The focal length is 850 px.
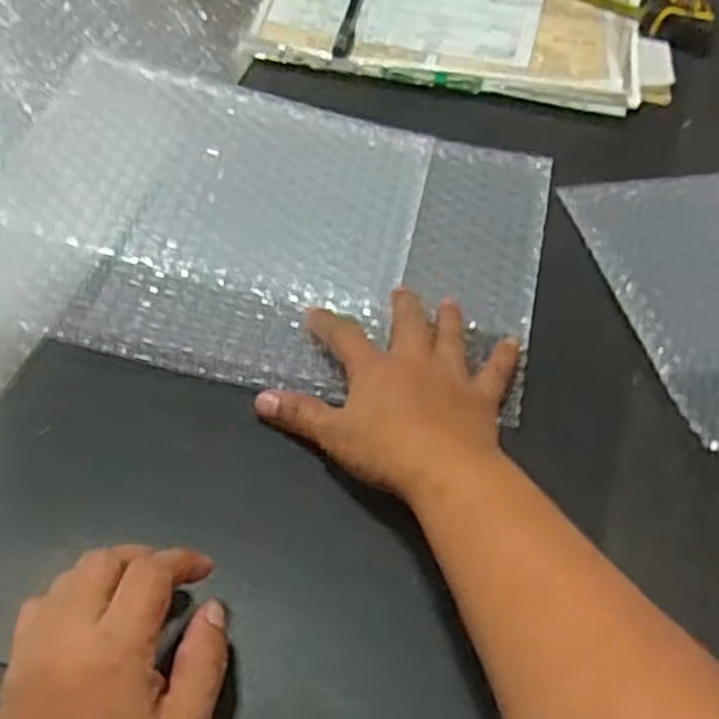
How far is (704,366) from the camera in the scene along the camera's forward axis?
479 millimetres

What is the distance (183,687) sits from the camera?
330 millimetres

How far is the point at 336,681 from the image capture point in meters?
0.37

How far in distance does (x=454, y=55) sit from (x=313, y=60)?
0.370ft

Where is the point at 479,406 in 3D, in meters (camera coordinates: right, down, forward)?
(0.062, 0.024, 0.442)

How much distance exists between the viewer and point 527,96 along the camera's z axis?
65.3 cm

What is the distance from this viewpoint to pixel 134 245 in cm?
51.2

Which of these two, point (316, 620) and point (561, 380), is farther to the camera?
point (561, 380)

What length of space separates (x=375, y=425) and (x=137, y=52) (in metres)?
0.37

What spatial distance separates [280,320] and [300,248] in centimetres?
5.3

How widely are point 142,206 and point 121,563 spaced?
0.26m

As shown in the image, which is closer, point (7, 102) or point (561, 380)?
point (561, 380)

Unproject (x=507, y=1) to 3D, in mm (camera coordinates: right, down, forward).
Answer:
(128, -309, 734)

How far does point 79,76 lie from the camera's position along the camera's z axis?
57.8cm

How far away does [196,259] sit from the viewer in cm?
51.2

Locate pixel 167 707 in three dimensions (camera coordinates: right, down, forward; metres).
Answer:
(-0.073, 0.132, 0.322)

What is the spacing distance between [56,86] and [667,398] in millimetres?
436

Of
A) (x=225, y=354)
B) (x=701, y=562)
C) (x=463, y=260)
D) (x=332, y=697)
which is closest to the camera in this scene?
(x=332, y=697)

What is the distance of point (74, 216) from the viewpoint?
1.686 feet

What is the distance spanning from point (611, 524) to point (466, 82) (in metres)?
0.38

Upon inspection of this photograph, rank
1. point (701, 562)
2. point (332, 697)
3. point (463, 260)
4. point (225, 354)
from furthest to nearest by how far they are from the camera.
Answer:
point (463, 260), point (225, 354), point (701, 562), point (332, 697)

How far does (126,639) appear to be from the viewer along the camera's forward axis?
0.32 meters

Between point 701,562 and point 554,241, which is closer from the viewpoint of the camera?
point 701,562
